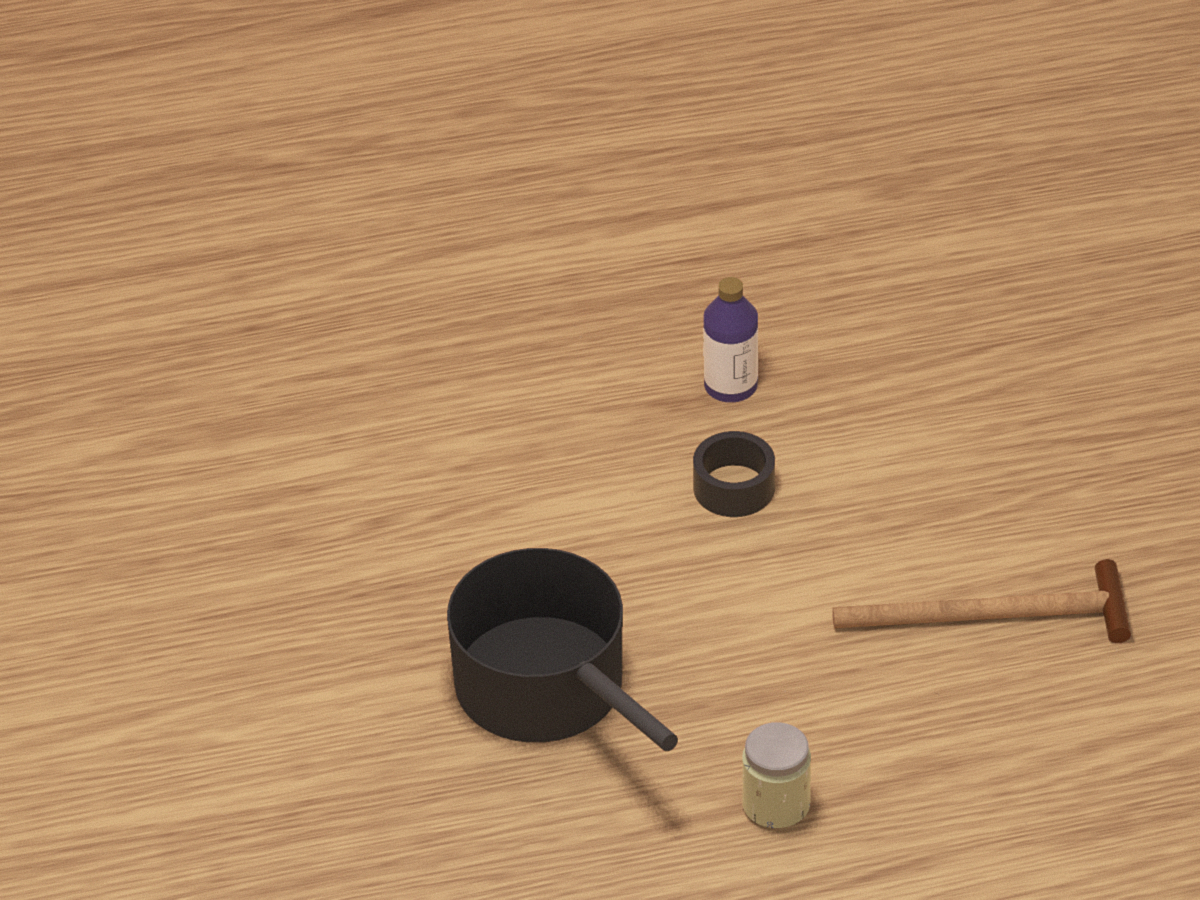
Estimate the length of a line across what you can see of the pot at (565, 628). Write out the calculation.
True size ≈ 22.1 cm
Opposite edges: (558, 740), (570, 552)
Size in the image = sqrt((570 - 558)^2 + (740 - 552)^2) = 188 px
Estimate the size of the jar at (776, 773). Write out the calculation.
True size ≈ 11.9 cm
Opposite edges: (776, 722), (776, 827)
Size in the image = 827 - 722 = 105 px
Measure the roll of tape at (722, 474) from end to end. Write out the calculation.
True size ≈ 9.6 cm
Opposite edges: (693, 474), (774, 474)
Size in the image = 774 - 693 = 81 px
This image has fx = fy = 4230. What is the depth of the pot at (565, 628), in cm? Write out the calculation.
Distance = focal length * true size / size in the image = 4230 * 22.1 / 188 = 497.2 cm
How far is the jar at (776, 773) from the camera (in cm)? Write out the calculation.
Distance = focal length * true size / size in the image = 4230 * 11.9 / 105 = 479.4 cm
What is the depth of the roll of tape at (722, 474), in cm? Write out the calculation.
Distance = focal length * true size / size in the image = 4230 * 9.6 / 81 = 501.3 cm
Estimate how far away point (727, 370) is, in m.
5.154
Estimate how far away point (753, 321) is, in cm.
512.1
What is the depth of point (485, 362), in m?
5.253
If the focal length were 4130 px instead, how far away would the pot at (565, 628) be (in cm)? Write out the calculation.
Distance = focal length * true size / size in the image = 4130 * 22.1 / 188 = 485.5 cm
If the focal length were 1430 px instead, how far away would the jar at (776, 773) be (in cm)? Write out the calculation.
Distance = focal length * true size / size in the image = 1430 * 11.9 / 105 = 162.1 cm
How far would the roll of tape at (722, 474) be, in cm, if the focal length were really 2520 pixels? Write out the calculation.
Distance = focal length * true size / size in the image = 2520 * 9.6 / 81 = 298.7 cm
